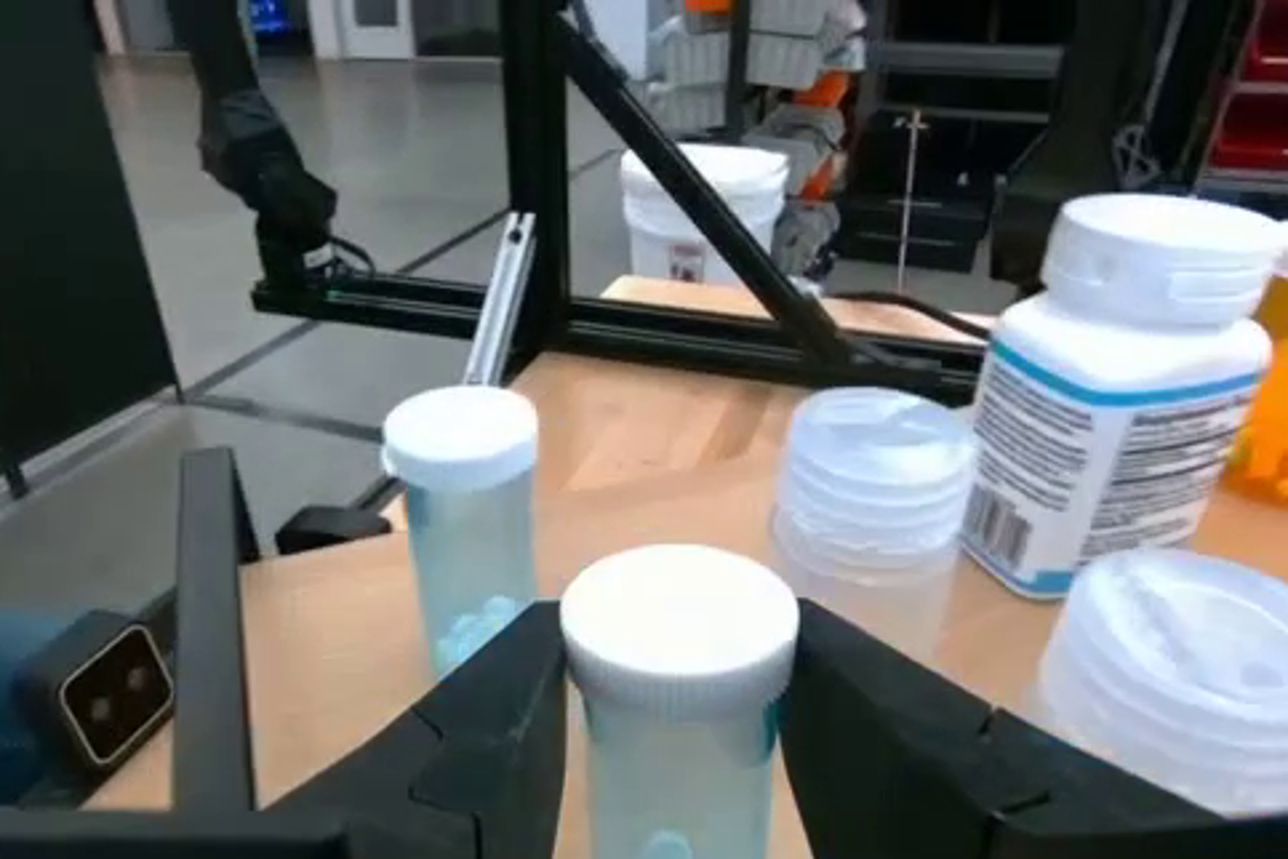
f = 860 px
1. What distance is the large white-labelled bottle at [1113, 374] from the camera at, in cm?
approximately 16.5 centimetres
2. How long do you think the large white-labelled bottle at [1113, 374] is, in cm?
approximately 8.8 centimetres
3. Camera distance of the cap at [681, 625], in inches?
approximately 3.5 inches
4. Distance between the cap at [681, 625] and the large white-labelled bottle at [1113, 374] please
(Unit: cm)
approximately 12.5 centimetres
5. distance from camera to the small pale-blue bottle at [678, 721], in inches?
approximately 3.4 inches
